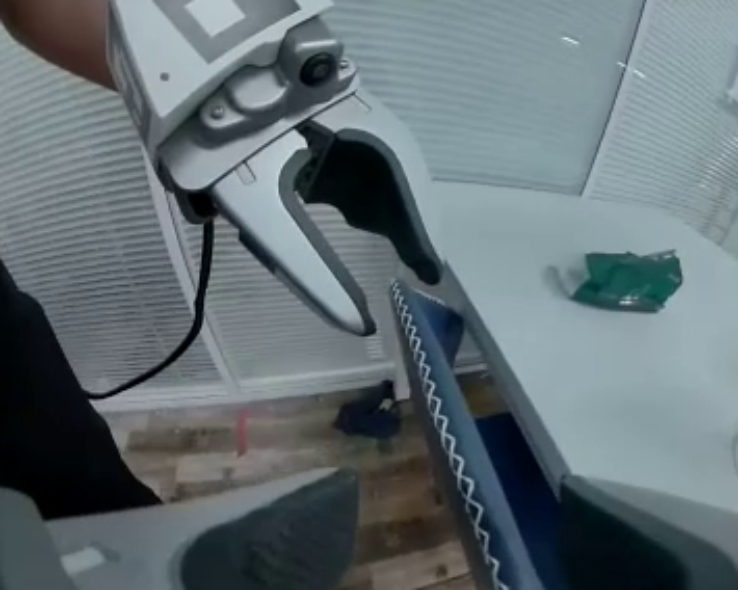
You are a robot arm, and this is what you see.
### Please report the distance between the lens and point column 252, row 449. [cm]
98.1

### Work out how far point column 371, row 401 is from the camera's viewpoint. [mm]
1107

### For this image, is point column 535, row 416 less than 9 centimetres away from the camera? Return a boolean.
False

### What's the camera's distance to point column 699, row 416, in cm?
18.5

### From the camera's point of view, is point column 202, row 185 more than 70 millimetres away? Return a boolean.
True

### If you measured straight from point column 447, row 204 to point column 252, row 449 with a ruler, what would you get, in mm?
955

